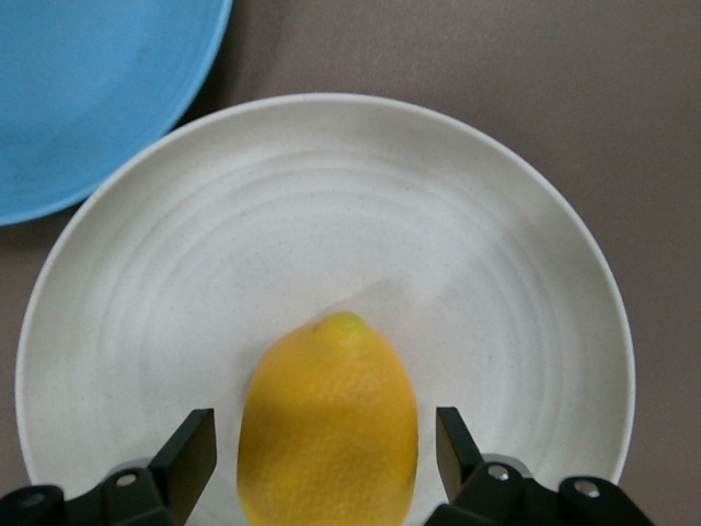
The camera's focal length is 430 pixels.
Along the viewing direction, how far away is the point at 46,284, in centimetres? Just the number.
13.1
How far away does the point at 437,306 sit from the point where this was shot, in centimetres? Just the number.
16.2
which one is more distant the point at 210,491 or the point at 299,346
point at 210,491
